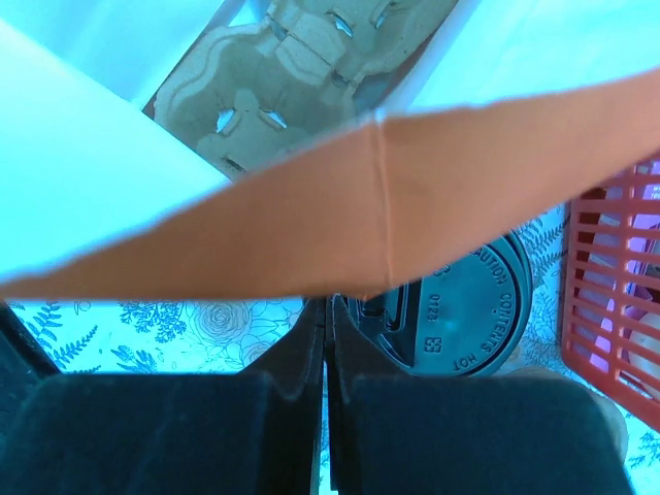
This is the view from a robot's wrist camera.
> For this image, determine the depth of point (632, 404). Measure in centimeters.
25.4 centimeters
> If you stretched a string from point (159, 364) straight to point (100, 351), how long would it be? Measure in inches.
1.6 inches
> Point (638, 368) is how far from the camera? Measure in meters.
0.251 meters
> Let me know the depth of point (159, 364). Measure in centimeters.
28.1 centimeters
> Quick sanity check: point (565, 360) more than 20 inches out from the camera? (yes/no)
no
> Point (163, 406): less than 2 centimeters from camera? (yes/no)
no
